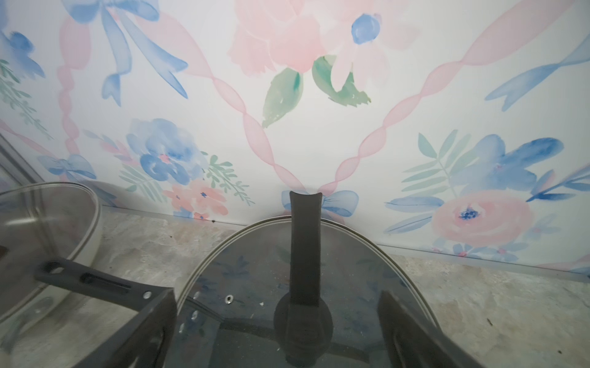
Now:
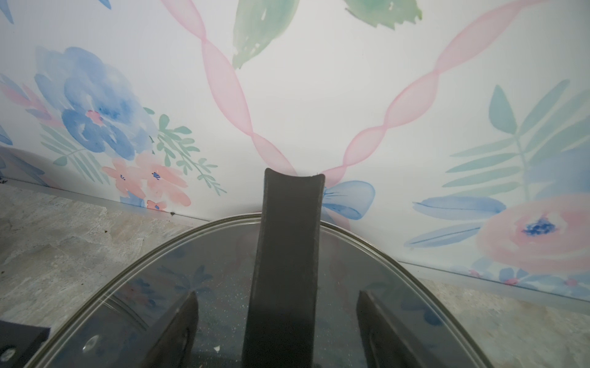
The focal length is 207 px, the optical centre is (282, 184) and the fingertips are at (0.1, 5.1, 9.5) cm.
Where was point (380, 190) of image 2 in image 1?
[362, 196]
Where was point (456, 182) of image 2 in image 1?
[409, 188]
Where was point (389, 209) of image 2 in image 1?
[369, 208]
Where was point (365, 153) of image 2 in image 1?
[349, 173]
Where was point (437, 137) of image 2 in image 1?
[392, 161]
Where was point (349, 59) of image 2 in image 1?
[333, 122]
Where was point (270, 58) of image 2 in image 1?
[286, 122]
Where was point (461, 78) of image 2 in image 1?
[398, 129]
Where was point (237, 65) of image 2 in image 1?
[265, 126]
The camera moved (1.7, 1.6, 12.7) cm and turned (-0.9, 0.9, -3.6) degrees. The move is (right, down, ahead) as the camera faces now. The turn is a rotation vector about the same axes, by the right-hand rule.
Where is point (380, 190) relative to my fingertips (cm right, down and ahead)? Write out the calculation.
Match in image 1: (362, 196)
Lens distortion: small
Corrected for the turn = (362, 196) rotated by (0.9, -0.9, 3.6) degrees = (357, 198)
Disparity in x = 357 - 380 = -23 px
Pixels from centre = 357 - 282 = 75 px
Depth = (focal length * move right - pixels from centre * move ahead) / disparity = (207 * 1.7 - 75 * 12.7) / (-23) = (351.9 - 952.5) / (-23) = -600.6 / (-23) = 26.1 cm
Right of the camera ~ 12.5 cm
Down from the camera ~ 0.7 cm
From the fingertips = (right, down, depth) - fingertips = (12.5, 0.7, 26.1) - (0.1, 5.1, 9.5) = (12.4, -4.4, 16.6) cm
Between the fingers? no
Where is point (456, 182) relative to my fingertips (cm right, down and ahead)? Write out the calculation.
Match in image 1: (409, 188)
Lens distortion: small
Corrected for the turn = (409, 188) rotated by (0.9, -0.9, 3.6) degrees = (404, 193)
Disparity in x = 404 - 456 = -52 px
Pixels from centre = 404 - 282 = 122 px
Depth = (focal length * move right - pixels from centre * move ahead) / disparity = (207 * 1.7 - 122 * 12.7) / (-52) = (351.9 - 1549.4) / (-52) = -1197.5 / (-52) = 23.0 cm
Right of the camera ~ 19.5 cm
Down from the camera ~ -0.2 cm
From the fingertips = (right, down, depth) - fingertips = (19.5, -0.2, 23.0) - (0.1, 5.1, 9.5) = (19.4, -5.3, 13.5) cm
Between the fingers? no
